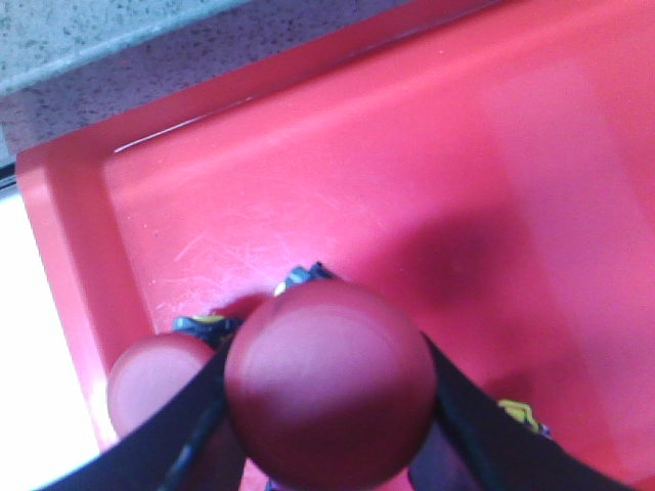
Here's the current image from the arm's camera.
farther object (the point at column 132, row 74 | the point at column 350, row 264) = The point at column 350, row 264.
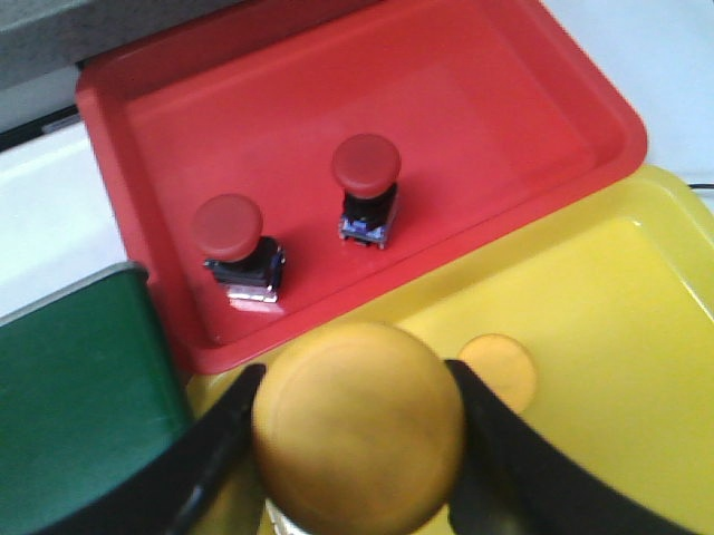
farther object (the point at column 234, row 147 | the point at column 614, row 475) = The point at column 234, row 147.
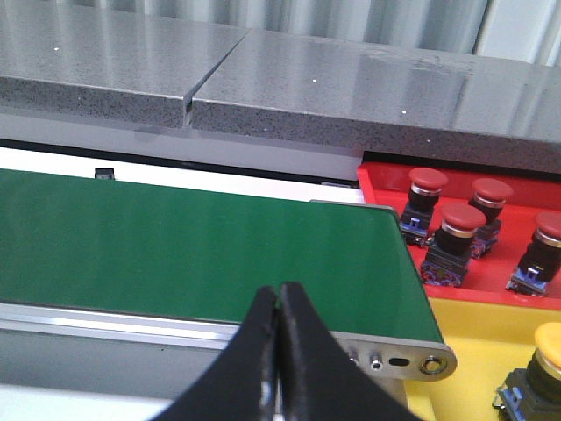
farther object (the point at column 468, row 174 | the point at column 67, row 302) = The point at column 468, row 174.
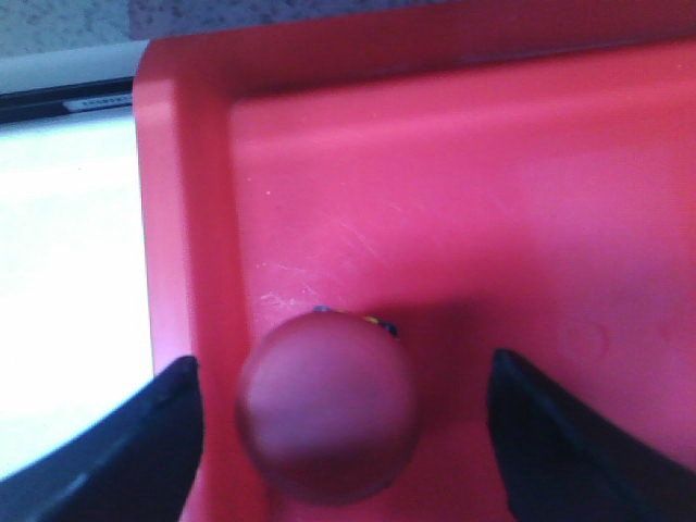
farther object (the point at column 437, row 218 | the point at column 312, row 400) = The point at column 437, row 218.
